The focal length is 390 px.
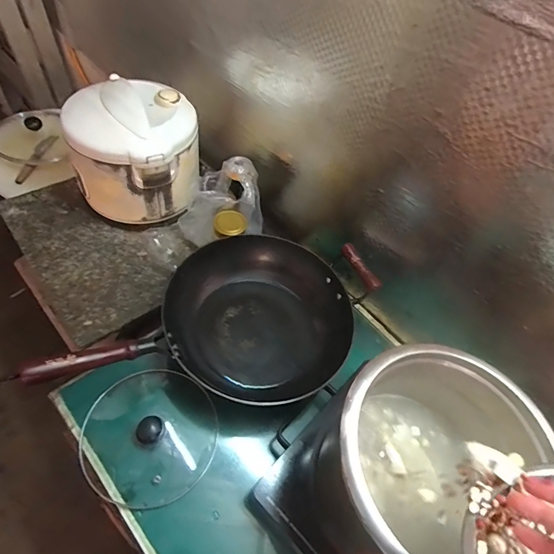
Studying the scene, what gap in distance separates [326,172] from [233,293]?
0.37m

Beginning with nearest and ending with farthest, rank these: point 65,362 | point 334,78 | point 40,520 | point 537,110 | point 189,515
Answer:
point 537,110
point 65,362
point 189,515
point 334,78
point 40,520

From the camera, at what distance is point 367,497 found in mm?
393

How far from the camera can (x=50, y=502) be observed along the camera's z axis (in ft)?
4.30

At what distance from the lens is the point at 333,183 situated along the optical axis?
921 millimetres

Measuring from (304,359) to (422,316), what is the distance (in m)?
0.27

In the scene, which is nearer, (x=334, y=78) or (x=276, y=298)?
(x=334, y=78)

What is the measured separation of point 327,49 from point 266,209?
44.2cm

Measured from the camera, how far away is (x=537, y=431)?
0.45 m

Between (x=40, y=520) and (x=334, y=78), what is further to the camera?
(x=40, y=520)

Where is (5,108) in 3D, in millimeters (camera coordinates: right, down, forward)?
(-1207, -748, 1718)

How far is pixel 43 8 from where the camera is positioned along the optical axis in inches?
55.33

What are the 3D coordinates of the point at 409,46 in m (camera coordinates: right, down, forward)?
(0.185, -0.322, 0.541)

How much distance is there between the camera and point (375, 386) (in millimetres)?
607

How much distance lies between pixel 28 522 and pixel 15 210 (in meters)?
1.06

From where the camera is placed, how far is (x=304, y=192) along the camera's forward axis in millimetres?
972

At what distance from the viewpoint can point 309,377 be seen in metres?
0.71

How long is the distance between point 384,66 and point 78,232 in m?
0.73

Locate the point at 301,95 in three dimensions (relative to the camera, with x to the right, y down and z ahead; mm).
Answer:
(45, -343, 730)

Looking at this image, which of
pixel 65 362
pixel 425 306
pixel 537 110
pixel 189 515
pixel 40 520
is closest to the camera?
pixel 537 110

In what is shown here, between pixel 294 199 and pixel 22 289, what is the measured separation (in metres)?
1.29

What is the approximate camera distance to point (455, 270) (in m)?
0.75

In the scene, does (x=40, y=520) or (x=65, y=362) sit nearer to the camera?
(x=65, y=362)
